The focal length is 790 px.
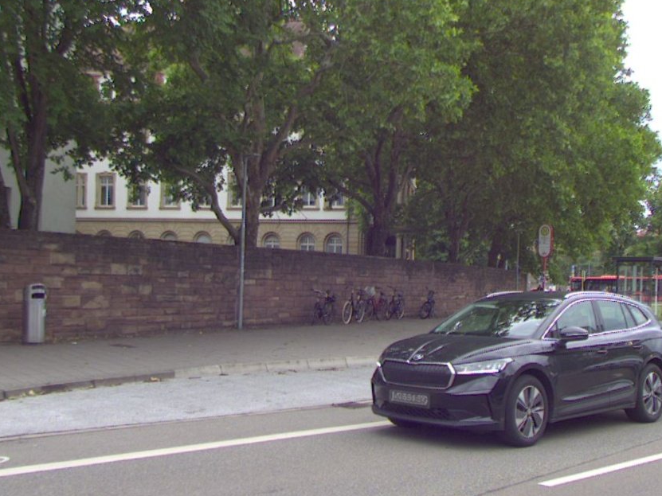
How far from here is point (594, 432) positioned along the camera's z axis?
9.01m

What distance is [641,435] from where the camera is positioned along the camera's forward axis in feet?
29.1

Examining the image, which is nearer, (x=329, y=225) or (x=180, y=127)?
(x=180, y=127)

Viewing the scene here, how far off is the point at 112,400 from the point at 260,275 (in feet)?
38.0

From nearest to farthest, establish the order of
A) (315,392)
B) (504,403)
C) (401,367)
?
(504,403), (401,367), (315,392)

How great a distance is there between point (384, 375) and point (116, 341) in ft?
29.4

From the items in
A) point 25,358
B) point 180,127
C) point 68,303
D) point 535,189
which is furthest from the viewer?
point 535,189

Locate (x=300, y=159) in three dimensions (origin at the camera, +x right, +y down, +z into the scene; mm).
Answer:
(-1023, -2782, 26203)

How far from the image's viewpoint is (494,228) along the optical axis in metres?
49.0

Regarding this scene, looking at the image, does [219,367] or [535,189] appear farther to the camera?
[535,189]

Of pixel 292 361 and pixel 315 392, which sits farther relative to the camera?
pixel 292 361

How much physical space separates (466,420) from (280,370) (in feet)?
21.7

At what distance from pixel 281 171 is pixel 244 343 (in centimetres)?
986

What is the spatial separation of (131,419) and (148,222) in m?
56.8

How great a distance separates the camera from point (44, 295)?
16247 mm

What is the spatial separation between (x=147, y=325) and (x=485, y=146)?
12.4 metres

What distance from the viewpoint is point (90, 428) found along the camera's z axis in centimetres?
880

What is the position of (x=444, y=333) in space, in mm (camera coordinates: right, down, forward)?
(1313, 965, 9216)

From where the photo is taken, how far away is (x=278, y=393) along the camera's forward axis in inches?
470

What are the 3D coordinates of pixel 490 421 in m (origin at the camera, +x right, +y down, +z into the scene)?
(1.61, 1.69, 7.96)

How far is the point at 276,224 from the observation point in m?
62.7

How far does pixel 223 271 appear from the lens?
2090 centimetres

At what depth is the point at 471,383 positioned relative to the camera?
317 inches
